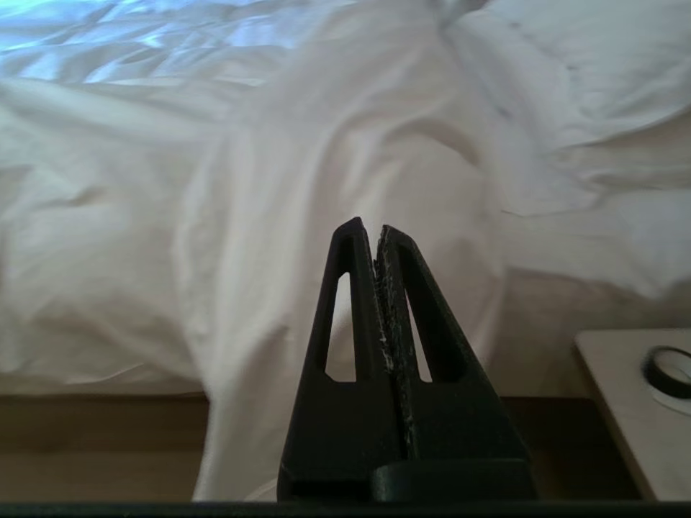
> What's the distance to the surface at (183, 49) from the camera position? Write numbers in words.
One hundred two centimetres
> How far back from the lens is the small pale wooden side table at (686, 424)? Write numbers in words.
Forty-five centimetres
> How far back from the lens is the surface at (461, 119)? Write numbers in words.
Fifty-six centimetres
> Of the surface at (57, 160) and the surface at (457, 211), which is a longer way from the camera?
The surface at (57, 160)
> At what distance from the camera does the surface at (648, 83) appear? Write numbers in words.
Fifty-seven centimetres
> The surface at (70, 214) and the surface at (246, 429): which of them is farther from the lens?
The surface at (70, 214)
> Measure how far the surface at (183, 49) and the small pale wooden side table at (686, 424) are from each other. Write numbers in words.
One hundred eight centimetres
